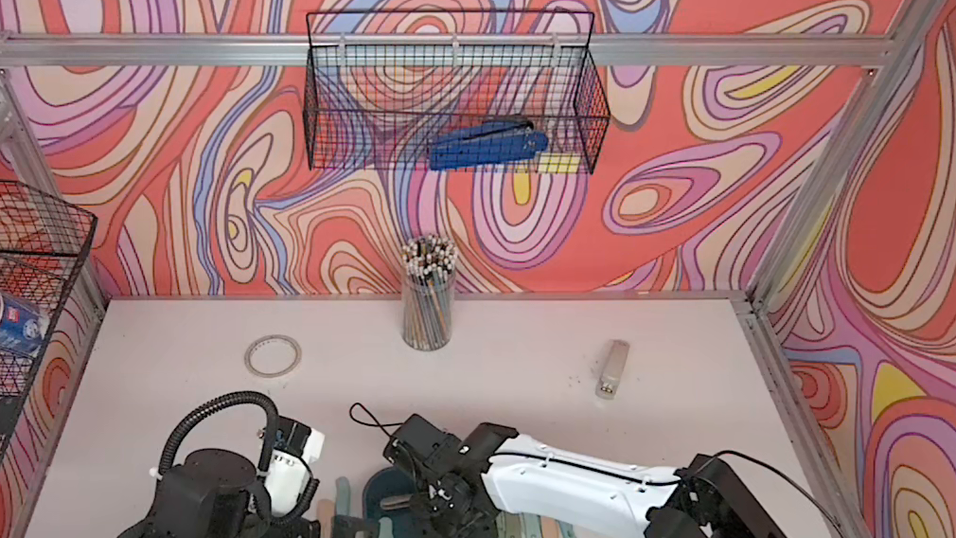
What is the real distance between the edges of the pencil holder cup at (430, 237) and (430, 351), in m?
0.20
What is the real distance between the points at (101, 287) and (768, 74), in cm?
110.7
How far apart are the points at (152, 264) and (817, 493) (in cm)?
111.4
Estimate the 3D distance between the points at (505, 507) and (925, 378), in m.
0.62
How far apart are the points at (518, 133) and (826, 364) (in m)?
0.63
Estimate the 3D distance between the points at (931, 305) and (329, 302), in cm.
89.3
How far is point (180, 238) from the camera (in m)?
1.17
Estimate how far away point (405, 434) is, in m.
0.75
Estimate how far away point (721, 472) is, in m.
0.54
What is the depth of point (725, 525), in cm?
56.1
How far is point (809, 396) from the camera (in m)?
1.14
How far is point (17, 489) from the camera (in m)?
1.02
